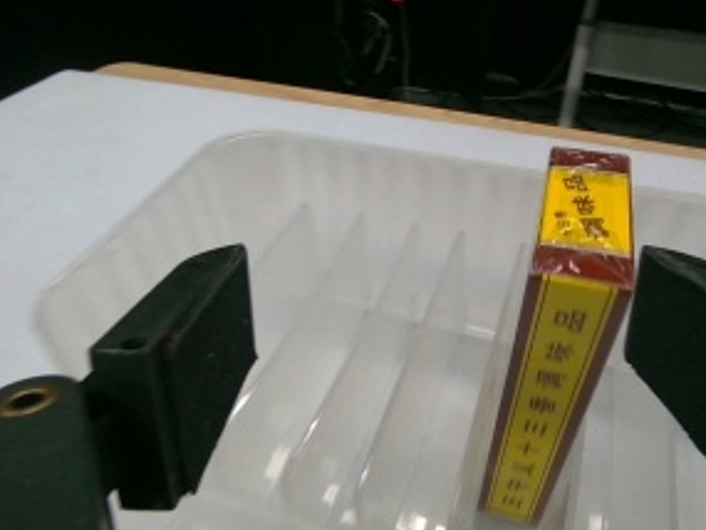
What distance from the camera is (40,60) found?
1.13m

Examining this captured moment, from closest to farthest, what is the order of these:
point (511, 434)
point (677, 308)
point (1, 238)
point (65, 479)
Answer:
1. point (65, 479)
2. point (677, 308)
3. point (511, 434)
4. point (1, 238)

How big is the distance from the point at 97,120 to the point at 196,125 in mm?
93

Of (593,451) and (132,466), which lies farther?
(593,451)

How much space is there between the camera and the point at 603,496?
0.20 m

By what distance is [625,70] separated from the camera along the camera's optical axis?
153.7 cm

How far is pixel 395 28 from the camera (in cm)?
189.4

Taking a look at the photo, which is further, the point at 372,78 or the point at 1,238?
the point at 372,78

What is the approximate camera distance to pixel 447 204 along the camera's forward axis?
0.746ft

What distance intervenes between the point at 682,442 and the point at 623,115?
6.270 feet

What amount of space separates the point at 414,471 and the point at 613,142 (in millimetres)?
337

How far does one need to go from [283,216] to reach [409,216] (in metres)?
0.06

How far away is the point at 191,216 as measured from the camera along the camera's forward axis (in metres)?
0.23

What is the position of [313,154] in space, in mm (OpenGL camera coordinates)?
(-17, 49, -242)

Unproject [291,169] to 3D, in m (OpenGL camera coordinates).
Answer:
(-0.028, 0.044, -0.249)

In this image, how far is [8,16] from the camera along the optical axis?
1.05m

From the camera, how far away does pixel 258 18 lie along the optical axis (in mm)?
1558

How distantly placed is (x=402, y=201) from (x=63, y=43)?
1.21 metres

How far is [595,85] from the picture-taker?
1.84m

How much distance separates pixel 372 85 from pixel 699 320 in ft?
6.42

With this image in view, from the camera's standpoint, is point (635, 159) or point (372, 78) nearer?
point (635, 159)

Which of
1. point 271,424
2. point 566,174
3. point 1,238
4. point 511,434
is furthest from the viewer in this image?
point 1,238

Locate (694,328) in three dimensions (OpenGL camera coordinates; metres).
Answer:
(0.053, -0.010, -0.080)
